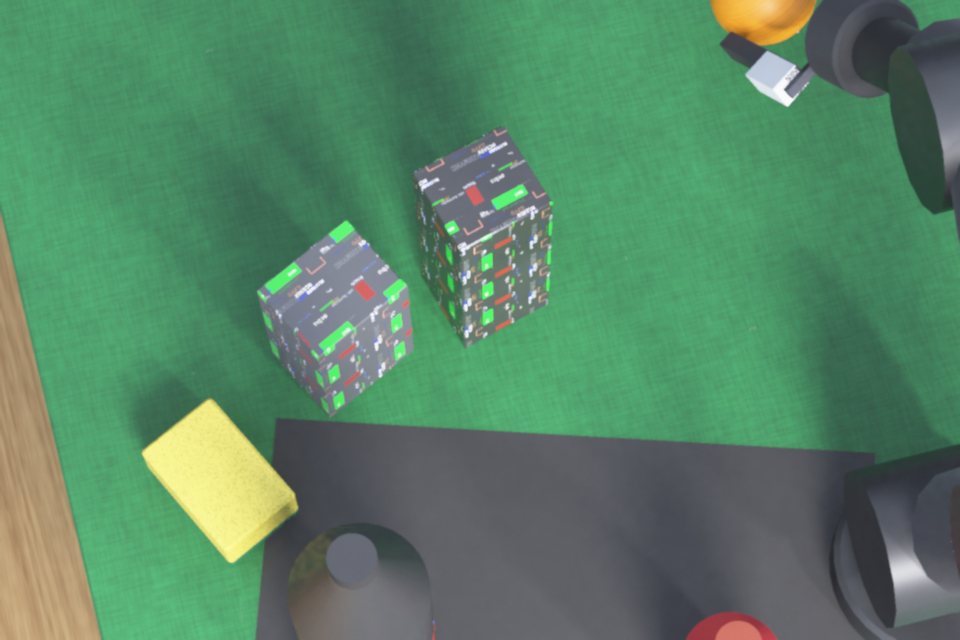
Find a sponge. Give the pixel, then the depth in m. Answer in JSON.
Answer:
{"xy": [221, 481], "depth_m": 1.812}

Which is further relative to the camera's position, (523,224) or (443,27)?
(443,27)

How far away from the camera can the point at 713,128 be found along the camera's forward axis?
1.948m

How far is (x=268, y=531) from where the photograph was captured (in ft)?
5.998

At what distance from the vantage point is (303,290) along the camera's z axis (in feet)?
5.796

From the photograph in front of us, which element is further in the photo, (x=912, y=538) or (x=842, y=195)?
(x=842, y=195)

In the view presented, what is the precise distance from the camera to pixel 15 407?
2.635 metres

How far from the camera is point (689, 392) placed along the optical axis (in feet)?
6.150

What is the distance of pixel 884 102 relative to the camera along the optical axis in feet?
6.412

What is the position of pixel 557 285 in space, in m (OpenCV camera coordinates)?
(0.057, -0.025, 1.905)

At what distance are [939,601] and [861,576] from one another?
91 mm

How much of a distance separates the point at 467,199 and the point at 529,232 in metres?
0.053

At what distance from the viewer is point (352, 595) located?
1.530 m

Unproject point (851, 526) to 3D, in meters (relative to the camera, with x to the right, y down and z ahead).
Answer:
(0.253, 0.141, 1.766)

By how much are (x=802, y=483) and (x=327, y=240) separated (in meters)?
0.383

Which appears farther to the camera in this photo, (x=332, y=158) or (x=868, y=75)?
(x=332, y=158)

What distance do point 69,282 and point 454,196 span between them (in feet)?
1.132

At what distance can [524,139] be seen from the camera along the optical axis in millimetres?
1946
